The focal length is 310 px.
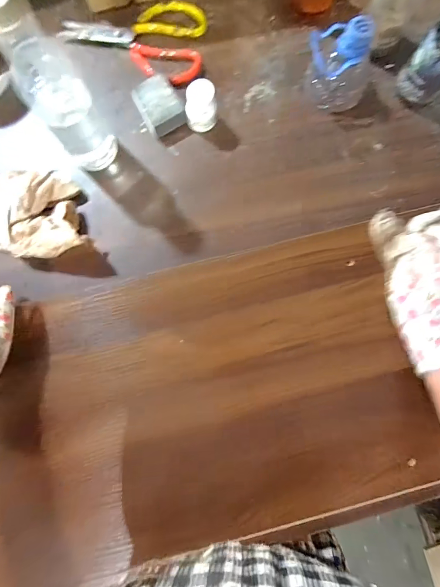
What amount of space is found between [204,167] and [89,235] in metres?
0.184

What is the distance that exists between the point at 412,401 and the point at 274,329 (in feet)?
0.648

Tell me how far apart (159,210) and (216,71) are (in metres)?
0.222

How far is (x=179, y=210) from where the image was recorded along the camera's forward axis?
16.82 inches

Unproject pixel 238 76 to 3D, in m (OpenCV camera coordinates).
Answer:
(0.028, -0.316, 0.450)

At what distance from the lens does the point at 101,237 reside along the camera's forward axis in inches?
16.44

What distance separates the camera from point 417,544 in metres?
1.064

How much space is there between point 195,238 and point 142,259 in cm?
7.9

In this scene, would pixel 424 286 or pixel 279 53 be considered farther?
pixel 279 53

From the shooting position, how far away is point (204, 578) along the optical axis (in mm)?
225

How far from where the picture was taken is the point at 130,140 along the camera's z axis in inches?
17.10

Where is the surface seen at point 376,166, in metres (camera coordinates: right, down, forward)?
(0.227, -0.183, 0.445)

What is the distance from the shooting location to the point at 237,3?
46.5cm

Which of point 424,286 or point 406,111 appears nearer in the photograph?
point 424,286

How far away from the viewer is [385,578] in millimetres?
1025

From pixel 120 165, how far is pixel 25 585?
1.727ft

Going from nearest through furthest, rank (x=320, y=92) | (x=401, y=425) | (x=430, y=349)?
1. (x=430, y=349)
2. (x=401, y=425)
3. (x=320, y=92)

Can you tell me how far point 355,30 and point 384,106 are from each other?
0.399 ft

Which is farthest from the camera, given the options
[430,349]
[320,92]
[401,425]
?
[320,92]

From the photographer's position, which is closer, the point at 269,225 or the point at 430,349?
the point at 430,349

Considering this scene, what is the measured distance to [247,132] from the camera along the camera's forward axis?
431 millimetres

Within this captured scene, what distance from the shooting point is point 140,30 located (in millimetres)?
440

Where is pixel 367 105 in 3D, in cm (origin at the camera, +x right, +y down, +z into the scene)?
(21.7, -27.7, 45.4)
